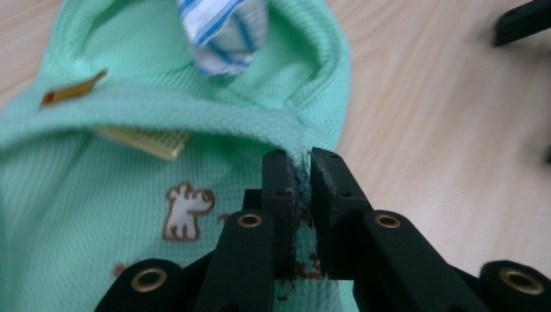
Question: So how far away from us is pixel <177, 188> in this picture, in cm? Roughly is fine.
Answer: 12 cm

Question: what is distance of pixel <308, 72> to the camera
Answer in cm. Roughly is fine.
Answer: 17 cm

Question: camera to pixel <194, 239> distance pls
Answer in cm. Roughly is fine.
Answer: 11 cm

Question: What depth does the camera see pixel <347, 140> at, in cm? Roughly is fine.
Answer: 16 cm

